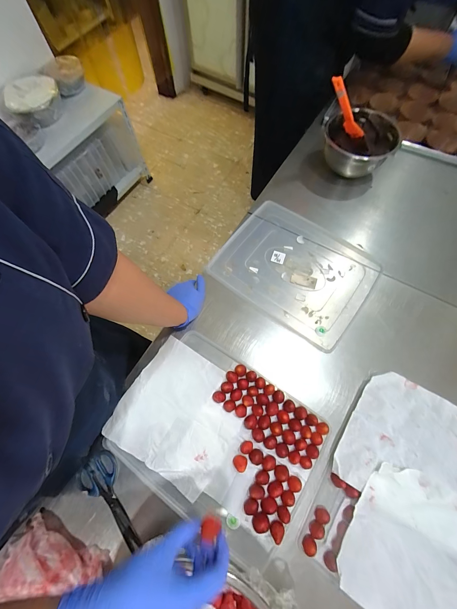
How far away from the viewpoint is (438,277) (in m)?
0.633

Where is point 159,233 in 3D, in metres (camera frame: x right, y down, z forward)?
(-0.426, -0.440, 1.576)

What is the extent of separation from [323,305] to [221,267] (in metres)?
0.259

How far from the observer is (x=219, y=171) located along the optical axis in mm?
1701

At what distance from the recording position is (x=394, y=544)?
1.342 feet

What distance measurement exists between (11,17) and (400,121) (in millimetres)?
1601

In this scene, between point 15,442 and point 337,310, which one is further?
point 337,310

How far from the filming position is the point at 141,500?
1.512 ft

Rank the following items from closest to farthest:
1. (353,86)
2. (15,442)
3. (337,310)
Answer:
1. (15,442)
2. (337,310)
3. (353,86)

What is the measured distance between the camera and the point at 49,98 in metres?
1.114

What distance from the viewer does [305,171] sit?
29.71 inches

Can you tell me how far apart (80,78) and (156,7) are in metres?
0.757

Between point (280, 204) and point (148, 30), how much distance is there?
1776mm

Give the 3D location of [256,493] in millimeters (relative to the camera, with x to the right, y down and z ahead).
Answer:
(50, 332, 446)

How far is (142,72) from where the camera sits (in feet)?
5.780

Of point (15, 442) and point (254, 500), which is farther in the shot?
point (254, 500)

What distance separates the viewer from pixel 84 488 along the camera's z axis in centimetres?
46.4

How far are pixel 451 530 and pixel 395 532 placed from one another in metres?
0.088

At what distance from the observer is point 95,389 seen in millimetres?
431

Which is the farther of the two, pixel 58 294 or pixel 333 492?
pixel 333 492

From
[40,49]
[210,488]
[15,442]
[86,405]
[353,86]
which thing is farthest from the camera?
[40,49]

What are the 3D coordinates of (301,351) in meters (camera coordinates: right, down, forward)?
(0.161, 0.103, 0.558)

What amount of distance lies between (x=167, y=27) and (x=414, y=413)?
2.301 m
